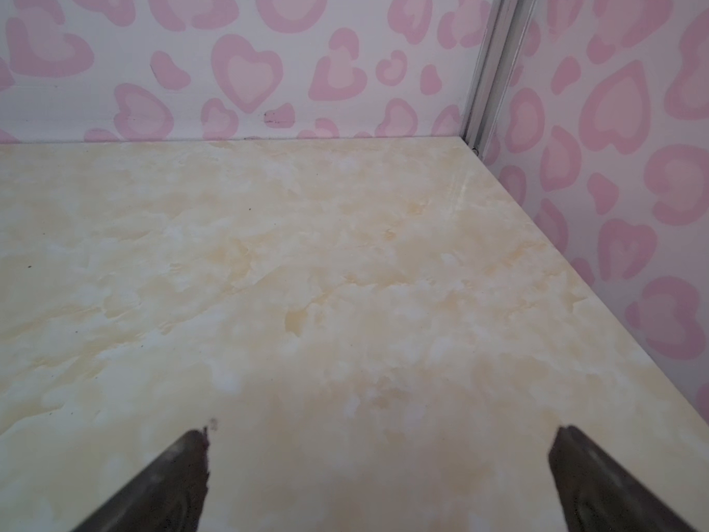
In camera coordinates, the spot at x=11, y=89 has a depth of 35.9cm.
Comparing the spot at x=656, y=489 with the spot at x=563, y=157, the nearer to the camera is the spot at x=656, y=489.
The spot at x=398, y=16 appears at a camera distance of 37.8cm.
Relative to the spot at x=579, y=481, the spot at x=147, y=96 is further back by 30.6cm.
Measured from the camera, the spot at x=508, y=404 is 20.8cm away.
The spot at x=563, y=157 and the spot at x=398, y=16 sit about 23.5cm from each other.
